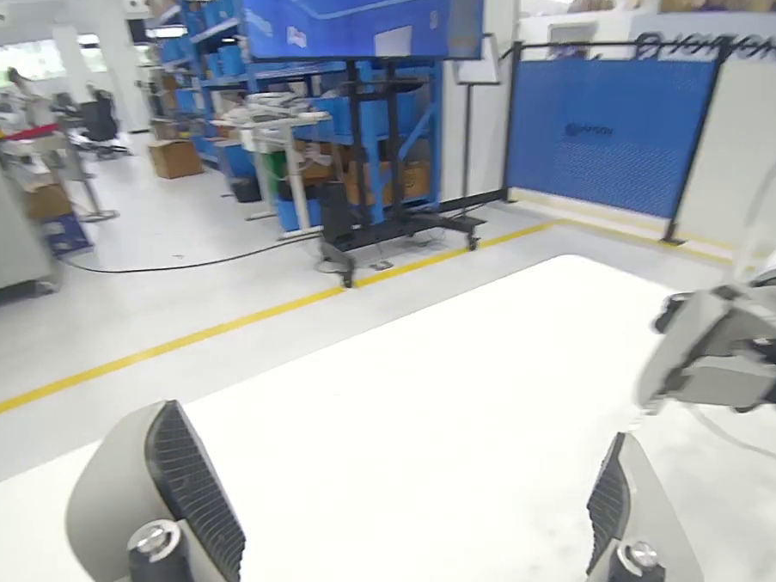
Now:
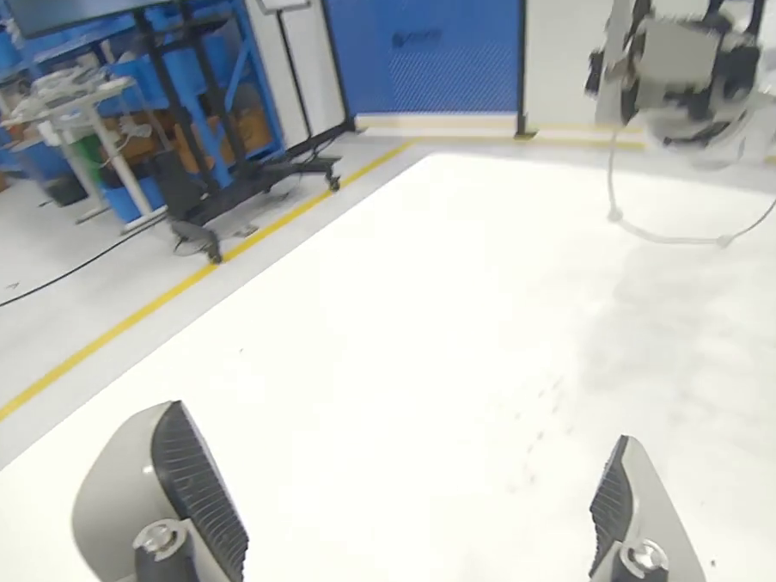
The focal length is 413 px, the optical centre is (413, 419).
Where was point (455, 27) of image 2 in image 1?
[630, 129]
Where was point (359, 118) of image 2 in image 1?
[514, 190]
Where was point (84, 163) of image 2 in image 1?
[268, 173]
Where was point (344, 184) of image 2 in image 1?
[481, 246]
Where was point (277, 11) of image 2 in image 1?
[468, 84]
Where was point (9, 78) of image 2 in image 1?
[231, 84]
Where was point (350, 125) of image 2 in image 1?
[503, 194]
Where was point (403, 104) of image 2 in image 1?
[559, 187]
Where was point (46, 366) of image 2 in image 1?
[180, 332]
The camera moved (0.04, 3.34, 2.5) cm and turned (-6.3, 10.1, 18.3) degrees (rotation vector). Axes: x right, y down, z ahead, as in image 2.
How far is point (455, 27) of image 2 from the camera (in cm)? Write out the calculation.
Match in image 1: (630, 129)
Lens distortion: too large to triangulate
Estimated depth ≈ 263.9 cm
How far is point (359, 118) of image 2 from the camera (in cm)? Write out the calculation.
Match in image 1: (514, 190)
Lens distortion: too large to triangulate
Estimated depth ≈ 341.2 cm
